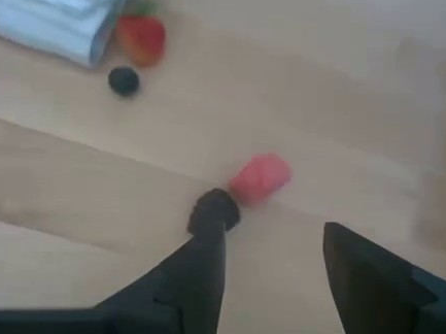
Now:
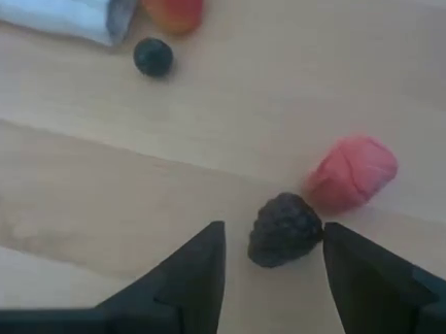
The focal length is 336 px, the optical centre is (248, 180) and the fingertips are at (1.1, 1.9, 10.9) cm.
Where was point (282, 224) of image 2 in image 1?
[214, 209]
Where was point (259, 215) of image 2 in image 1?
[197, 203]
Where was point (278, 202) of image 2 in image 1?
[211, 195]
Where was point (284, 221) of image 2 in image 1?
[215, 207]
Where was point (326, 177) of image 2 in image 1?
[244, 180]
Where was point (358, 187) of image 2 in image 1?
[266, 188]
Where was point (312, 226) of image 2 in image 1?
[234, 212]
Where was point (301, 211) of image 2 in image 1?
[227, 202]
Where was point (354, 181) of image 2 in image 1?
[263, 184]
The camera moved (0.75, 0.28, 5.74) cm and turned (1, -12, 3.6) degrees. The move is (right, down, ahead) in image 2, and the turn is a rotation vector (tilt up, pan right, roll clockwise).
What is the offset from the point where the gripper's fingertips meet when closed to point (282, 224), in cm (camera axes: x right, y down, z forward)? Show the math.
Match in image 1: (214, 209)
Lens distortion: small, but the shift is too small to rely on once the turn is undone
Estimated depth ≈ 11.3 cm
Right of the camera = (x - centre x) · depth / focal length = (282 - 248) · 11.3 / 336 = 1.1 cm
Down from the camera = (y - centre y) · depth / focal length = (224 - 180) · 11.3 / 336 = 1.5 cm
Offset = (right, down, depth) - fingertips = (1.1, 1.5, 11.3) - (1.1, 1.9, 10.9) = (0.0, -0.4, 0.4) cm
Between the fingers? yes
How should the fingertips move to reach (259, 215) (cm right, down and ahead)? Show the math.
Match in image 1: (197, 203)
Lens distortion: small, but the shift is too small to rely on once the turn is undone
Estimated depth ≈ 12.0 cm
Right of the camera = (x - centre x) · depth / focal length = (259 - 248) · 12.0 / 336 = 0.4 cm
Down from the camera = (y - centre y) · depth / focal length = (215 - 180) · 12.0 / 336 = 1.2 cm
Offset = (right, down, depth) - fingertips = (0.4, 1.2, 12.0) - (1.1, 1.9, 10.9) = (-0.7, -0.7, 1.1) cm
Between the fingers? maybe
